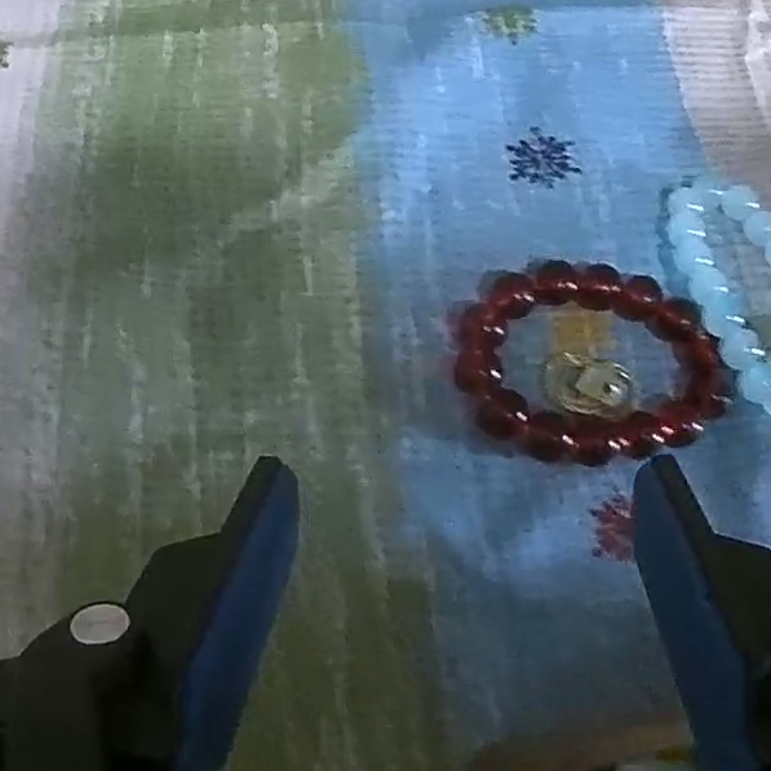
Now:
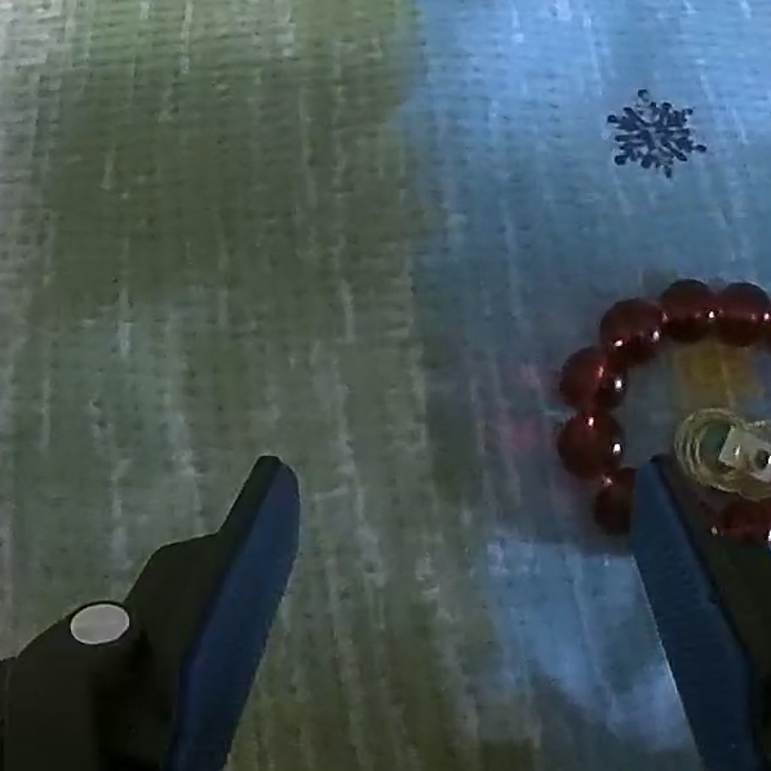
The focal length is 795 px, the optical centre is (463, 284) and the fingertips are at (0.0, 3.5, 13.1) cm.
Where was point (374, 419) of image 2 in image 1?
[322, 349]
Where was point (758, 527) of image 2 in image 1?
[603, 440]
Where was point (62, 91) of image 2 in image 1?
[103, 115]
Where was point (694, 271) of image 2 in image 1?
[564, 256]
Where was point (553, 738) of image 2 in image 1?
[443, 580]
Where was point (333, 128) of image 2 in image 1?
[302, 151]
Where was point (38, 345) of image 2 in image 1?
[83, 287]
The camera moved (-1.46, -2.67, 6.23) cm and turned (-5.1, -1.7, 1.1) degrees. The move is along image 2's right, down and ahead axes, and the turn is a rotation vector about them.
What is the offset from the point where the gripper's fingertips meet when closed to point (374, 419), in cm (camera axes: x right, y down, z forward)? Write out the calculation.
In image 1: (322, 349)
Lens distortion: small
Corrected for the turn = (322, 349) rotated by (5.1, 1.7, -1.1) degrees = (347, 280)
Parallax in y = 280 − 419 = -139 px
Pixels from centre = 280 − 284 = -4 px
Depth = (focal length × move down − pixels from centre × move ahead) ÷ parallax = (795 × (-2.67) − (-4) × 6.23) ÷ (-139) = (-2122.65 − (-24.92)) ÷ (-139) = -2097.73 ÷ (-139) = 15.1 cm
Right of the camera = (x − centre x) × depth ÷ focal length = (374 − 463) × 15.1 ÷ 795 = -1.7 cm
Down from the camera = (y − centre y) × depth ÷ focal length = (419 − 284) × 15.1 ÷ 795 = 2.6 cm
From the fingertips = (right, down, depth) − fingertips = (-1.7, 2.6, 15.1) − (0.0, 3.5, 13.1) = (-1.7, -0.9, 2.0) cm
Between the fingers? no
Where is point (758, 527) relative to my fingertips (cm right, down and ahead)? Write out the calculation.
In image 1: (603, 440)
Lens distortion: too large to triangulate
Depth ≈ 14.7 cm
Right of the camera ≈ 5.9 cm
Down from the camera ≈ 4.9 cm
From the fingertips = (right, down, depth) − fingertips = (5.9, 4.9, 14.7) − (0.0, 3.5, 13.1) = (5.9, 1.4, 1.6) cm
Between the fingers? no
